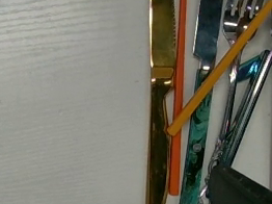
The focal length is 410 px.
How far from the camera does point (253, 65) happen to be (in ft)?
1.01

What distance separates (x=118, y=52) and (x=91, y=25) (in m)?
0.03

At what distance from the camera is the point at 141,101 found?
0.30 meters

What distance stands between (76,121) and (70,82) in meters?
0.03

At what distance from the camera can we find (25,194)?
11.57 inches

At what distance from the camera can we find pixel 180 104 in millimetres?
303

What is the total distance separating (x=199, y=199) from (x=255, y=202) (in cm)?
20.5

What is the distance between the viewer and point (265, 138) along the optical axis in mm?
311

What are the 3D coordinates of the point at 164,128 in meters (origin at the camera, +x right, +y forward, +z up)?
(0.021, 0.302, -0.020)

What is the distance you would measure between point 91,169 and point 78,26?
0.10 meters

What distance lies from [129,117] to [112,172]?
1.65 inches

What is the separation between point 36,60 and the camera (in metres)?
0.30

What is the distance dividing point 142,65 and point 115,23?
37 millimetres

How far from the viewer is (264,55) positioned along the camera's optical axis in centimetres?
30.3

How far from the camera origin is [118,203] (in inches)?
11.81

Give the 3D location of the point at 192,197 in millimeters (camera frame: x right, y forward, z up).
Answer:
(42, 300, -70)

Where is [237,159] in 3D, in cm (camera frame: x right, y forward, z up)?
(7.6, 30.8, -4.4)

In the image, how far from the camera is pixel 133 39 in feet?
1.00
